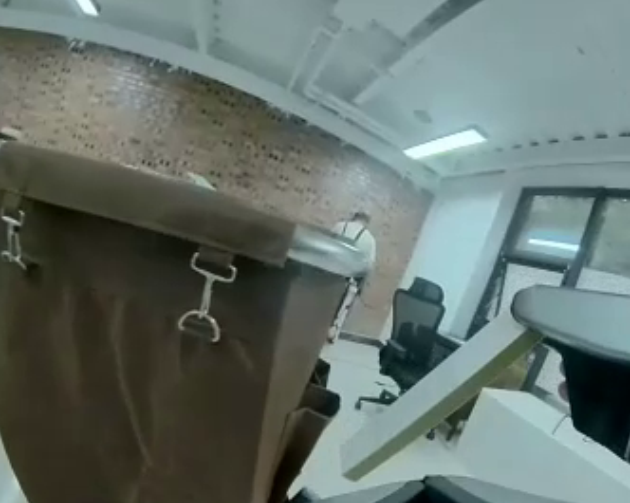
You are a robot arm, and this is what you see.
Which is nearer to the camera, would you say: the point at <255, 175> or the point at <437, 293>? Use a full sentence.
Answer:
For the point at <255, 175> versus the point at <437, 293>, closer to the camera is the point at <437, 293>.
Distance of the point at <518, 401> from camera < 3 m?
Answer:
Yep.
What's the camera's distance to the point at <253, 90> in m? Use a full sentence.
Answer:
The depth at the point at <253, 90> is 3.35 m.
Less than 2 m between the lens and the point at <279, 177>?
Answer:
Nope.
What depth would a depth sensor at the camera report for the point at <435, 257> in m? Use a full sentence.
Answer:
The z-distance from the camera to the point at <435, 257> is 3.33 m.
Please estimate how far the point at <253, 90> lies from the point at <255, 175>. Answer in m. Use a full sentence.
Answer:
A string stretched from the point at <253, 90> to the point at <255, 175> would measure 0.98 m.
